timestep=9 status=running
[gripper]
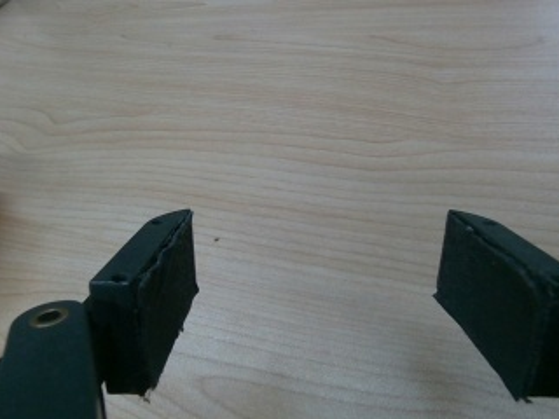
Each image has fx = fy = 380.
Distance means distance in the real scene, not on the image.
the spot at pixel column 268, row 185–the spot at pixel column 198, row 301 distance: 0.063 m
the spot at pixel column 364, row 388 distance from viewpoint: 0.122 m
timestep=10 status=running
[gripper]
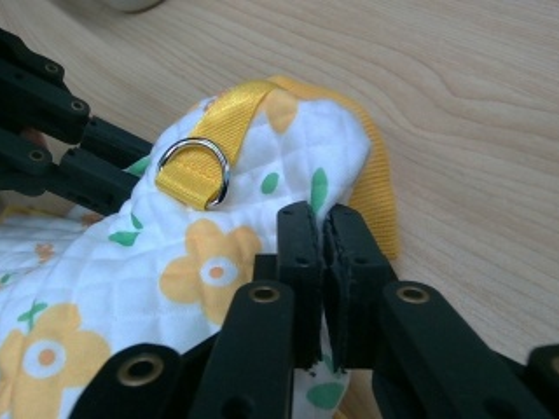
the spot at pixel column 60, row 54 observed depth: 0.293 m
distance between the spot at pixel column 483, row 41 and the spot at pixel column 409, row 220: 0.109 m
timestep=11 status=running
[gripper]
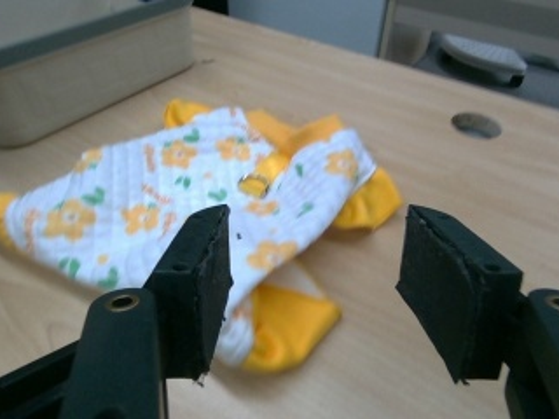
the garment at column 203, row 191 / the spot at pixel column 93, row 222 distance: 0.080 m
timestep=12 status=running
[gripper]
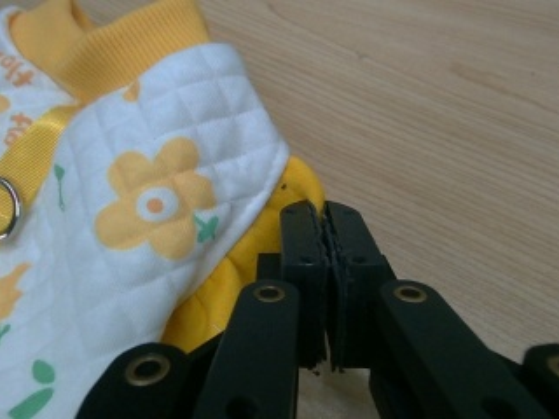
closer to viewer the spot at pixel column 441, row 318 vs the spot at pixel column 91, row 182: The spot at pixel column 441, row 318
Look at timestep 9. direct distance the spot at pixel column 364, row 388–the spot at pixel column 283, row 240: 0.066 m
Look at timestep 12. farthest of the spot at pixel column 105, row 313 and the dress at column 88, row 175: The dress at column 88, row 175
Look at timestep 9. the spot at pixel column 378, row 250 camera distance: 0.151 m
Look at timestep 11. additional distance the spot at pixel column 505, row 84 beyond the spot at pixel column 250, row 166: 1.310 m
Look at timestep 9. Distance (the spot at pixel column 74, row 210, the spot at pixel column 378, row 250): 0.155 m
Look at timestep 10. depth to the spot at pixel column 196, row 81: 0.230 m
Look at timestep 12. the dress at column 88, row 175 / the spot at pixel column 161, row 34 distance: 0.046 m
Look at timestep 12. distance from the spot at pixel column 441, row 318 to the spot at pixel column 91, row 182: 0.091 m
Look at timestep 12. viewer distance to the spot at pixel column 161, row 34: 0.110 m
